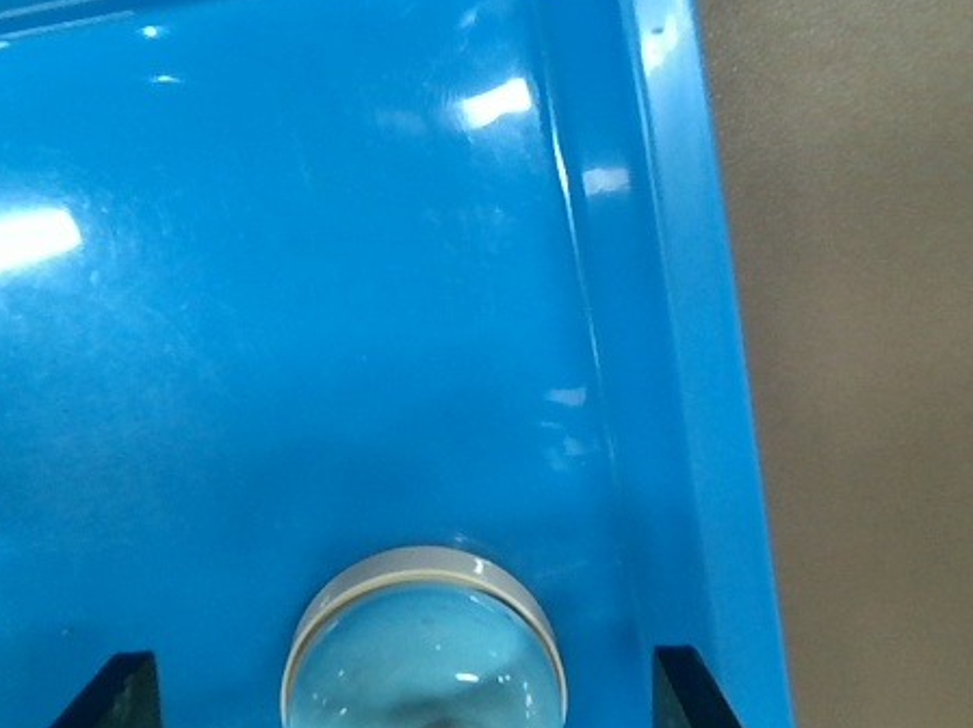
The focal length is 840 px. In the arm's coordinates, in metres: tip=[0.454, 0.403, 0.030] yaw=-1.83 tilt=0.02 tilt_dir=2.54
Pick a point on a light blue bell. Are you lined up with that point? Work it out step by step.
Light blue bell: at (423, 724)
Going straight down, the gripper lands at: (405, 657)
Offset right in the image: about 0.004 m
Offset up in the image: about -0.011 m
Image right, in the arm's axes = (cos(yaw), sin(yaw)) = (cos(-1.83), sin(-1.83)) = (-0.256, -0.967)
Image up, in the arm's axes = (-sin(yaw), cos(yaw)) = (0.967, -0.256)
Move = offset right * image right + offset up * image up = 0.004 * (-0.256, -0.967) + (-0.011) * (0.967, -0.256) = (-0.012, -0.001) m
Target = tip + move = (0.454, 0.403) + (-0.012, -0.001) = (0.442, 0.402) m
Length of the move = sqrt((-0.012)^2 + (-0.001)^2) = 0.012 m
Lined up (within 0.02 m)? 0.012 < 0.02, so yes
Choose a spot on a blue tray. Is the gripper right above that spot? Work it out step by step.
Blue tray: at (196, 334)
Going straight down, the gripper lands at: (405, 657)
Offset right in the image: about -0.047 m
Offset up in the image: about 0.063 m
Image right, in the arm's axes = (cos(yaw), sin(yaw)) = (cos(-1.83), sin(-1.83)) = (-0.256, -0.967)
Image up, in the arm's axes = (-sin(yaw), cos(yaw)) = (0.967, -0.256)
Move = offset right * image right + offset up * image up = -0.047 * (-0.256, -0.967) + 0.063 * (0.967, -0.256) = (0.073, 0.029) m
Target = tip + move = (0.454, 0.403) + (0.073, 0.029) = (0.527, 0.432) m
Length of the move = sqrt(0.073^2 + 0.029^2) = 0.079 m
Lined up (within 0.02 m)? 0.079 >= 0.02, so no
